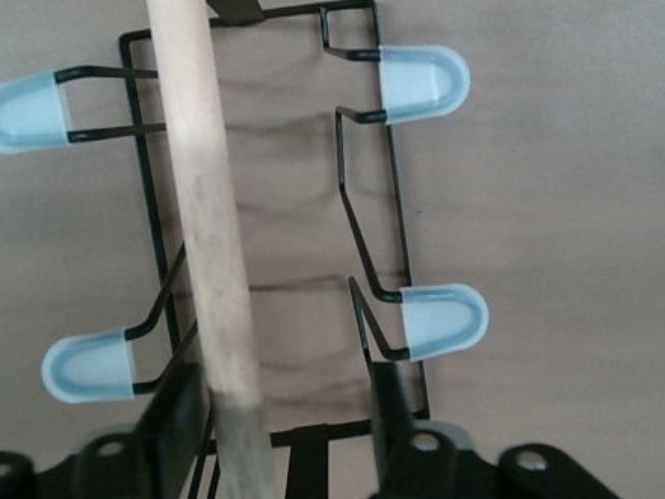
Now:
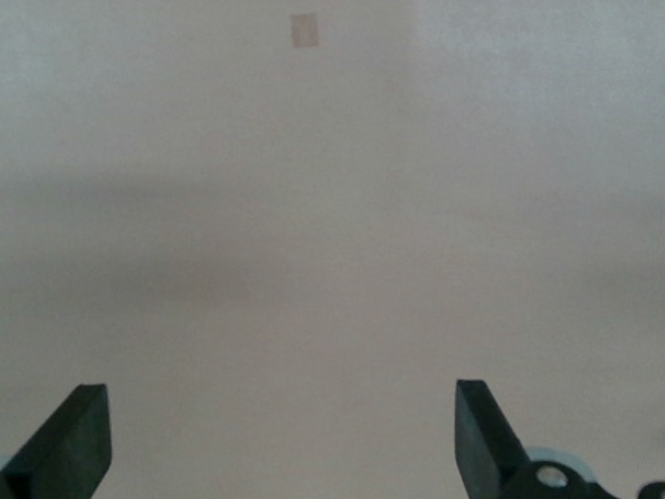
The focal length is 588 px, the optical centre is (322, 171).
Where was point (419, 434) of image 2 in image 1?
out of view
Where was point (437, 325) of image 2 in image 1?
[622, 445]
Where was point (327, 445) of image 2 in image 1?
out of view
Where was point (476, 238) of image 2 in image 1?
out of view
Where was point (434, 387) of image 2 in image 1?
out of view
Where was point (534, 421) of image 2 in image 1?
out of view
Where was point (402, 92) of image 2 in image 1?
[538, 48]
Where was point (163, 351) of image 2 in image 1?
out of view
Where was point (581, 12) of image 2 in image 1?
out of view
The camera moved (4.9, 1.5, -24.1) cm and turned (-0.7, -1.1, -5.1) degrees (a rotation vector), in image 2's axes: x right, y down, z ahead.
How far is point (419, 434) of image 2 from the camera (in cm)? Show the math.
Same point in image 1: out of view, so can't triangulate
Depth by eye ≈ 57.8 cm
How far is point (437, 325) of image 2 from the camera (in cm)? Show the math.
Same point in image 1: (622, 445)
Lens distortion: small
Without the rotation = (622, 445) rotated by (0.7, 1.1, 5.1) degrees = (609, 465)
Shift in x = 609 - 437 = 172 px
Pixels from centre = 609 - 322 = 287 px
Depth = (focal length · move right - pixels from centre · move ahead) / shift = (588 · 4.9 - 287 · (-24.1)) / 172 = (2881.2 - (-6916.7)) / 172 = 9797.9 / 172 = 57.0 cm
